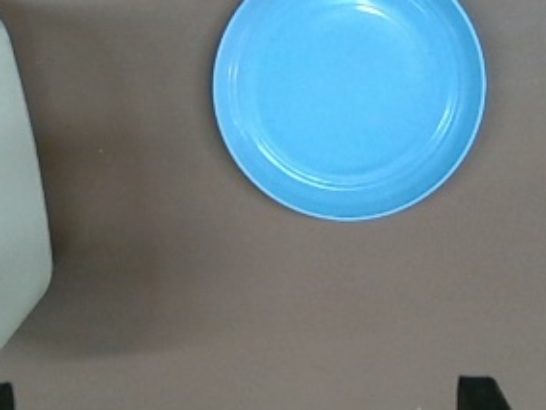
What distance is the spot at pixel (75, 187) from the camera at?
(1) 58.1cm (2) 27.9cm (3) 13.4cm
(1)
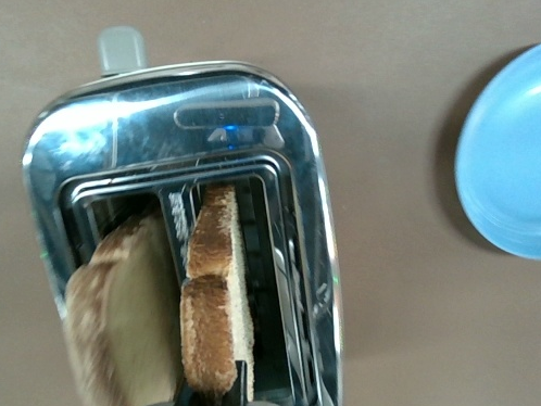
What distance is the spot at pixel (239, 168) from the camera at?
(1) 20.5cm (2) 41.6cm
(1)
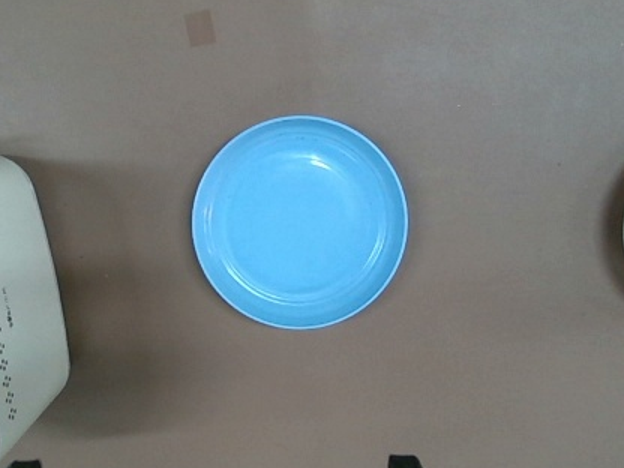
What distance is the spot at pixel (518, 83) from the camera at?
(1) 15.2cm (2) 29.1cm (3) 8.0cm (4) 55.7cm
(4)
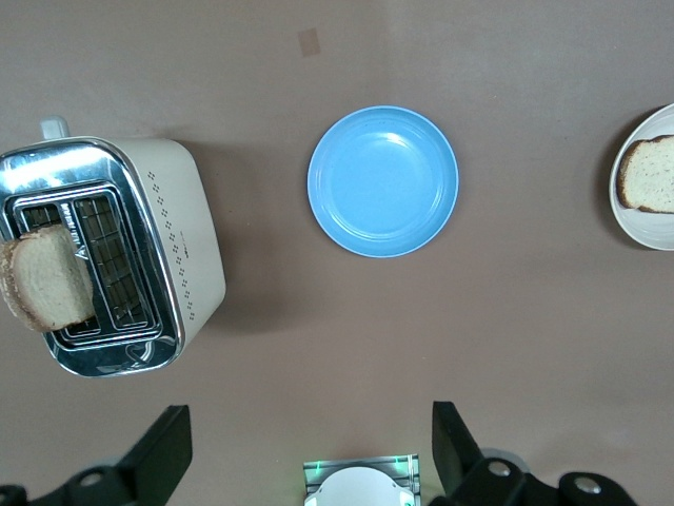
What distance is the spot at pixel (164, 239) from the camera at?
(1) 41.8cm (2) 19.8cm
(1)
